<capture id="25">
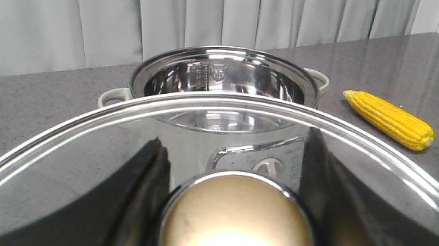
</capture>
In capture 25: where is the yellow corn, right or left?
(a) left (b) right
b
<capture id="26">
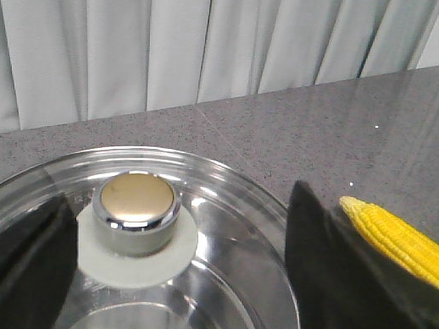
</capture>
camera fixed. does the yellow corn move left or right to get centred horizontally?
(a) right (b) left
b
